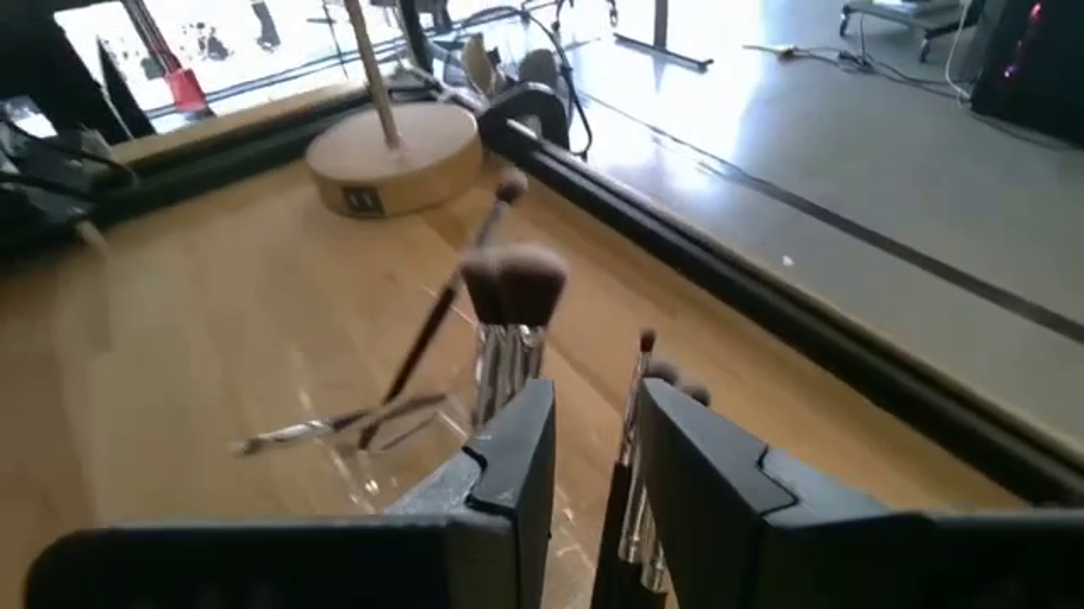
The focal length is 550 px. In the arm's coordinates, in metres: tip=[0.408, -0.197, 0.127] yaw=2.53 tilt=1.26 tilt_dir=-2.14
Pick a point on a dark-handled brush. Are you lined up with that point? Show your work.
Dark-handled brush: at (615, 572)
Spot straight below the gripper: (619, 541)
Error right in the image: about -0.002 m
Error up in the image: about -0.005 m
Image right, in the arm's axes = (cos(yaw), sin(yaw)) = (cos(2.53), sin(2.53)) = (-0.819, 0.574)
Image up, in the arm's axes = (-sin(yaw), cos(yaw)) = (-0.574, -0.819)
Move = error right * image right + error up * image up = -0.002 * (-0.819, 0.574) + (-0.005) * (-0.574, -0.819) = (0.005, 0.003) m
New position = tip + move = (0.408, -0.197) + (0.005, 0.003) = (0.413, -0.194) m
Length of the move = sqrt(0.005^2 + 0.003^2) = 0.006 m
Lined up (within 0.02 m)? 0.006 < 0.02, so yes
